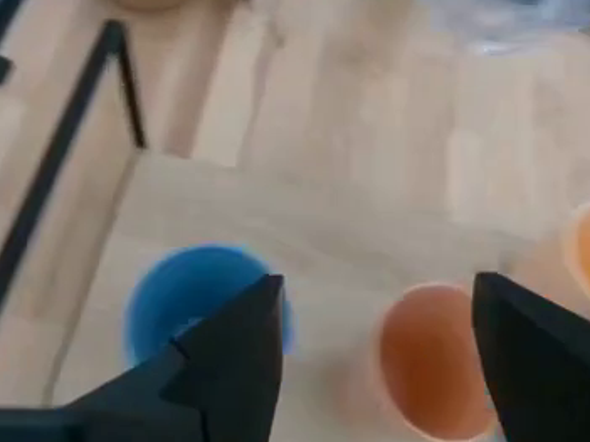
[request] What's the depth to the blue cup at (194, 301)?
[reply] 34.2 cm
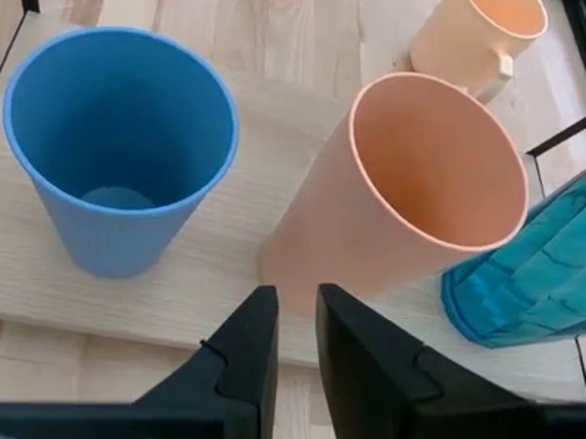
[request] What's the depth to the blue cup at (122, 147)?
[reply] 23.2 cm
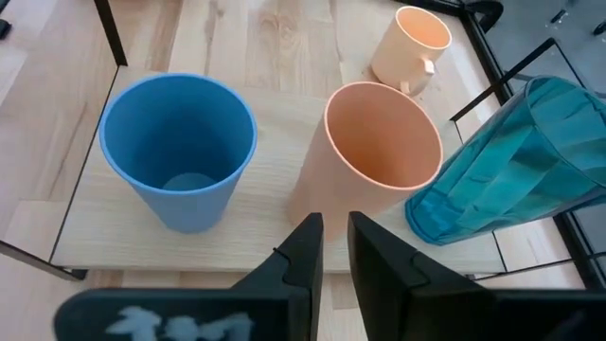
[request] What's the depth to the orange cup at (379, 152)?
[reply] 23.1 cm
